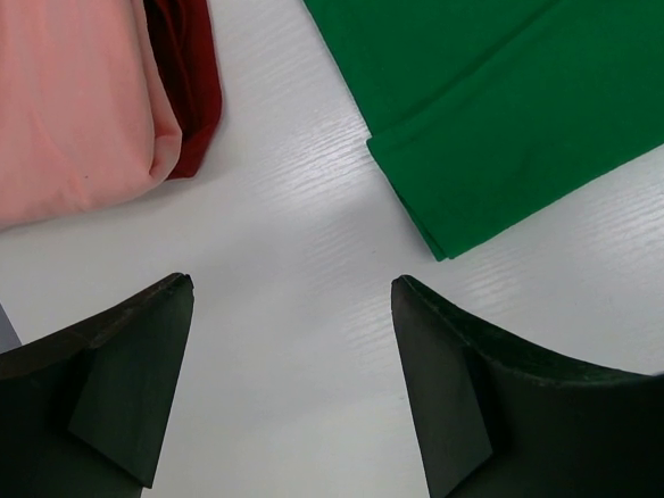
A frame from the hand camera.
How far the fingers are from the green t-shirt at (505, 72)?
approximately 15.7 centimetres
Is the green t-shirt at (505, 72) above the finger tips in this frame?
yes
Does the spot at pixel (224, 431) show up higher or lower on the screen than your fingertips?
lower
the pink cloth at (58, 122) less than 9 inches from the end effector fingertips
yes
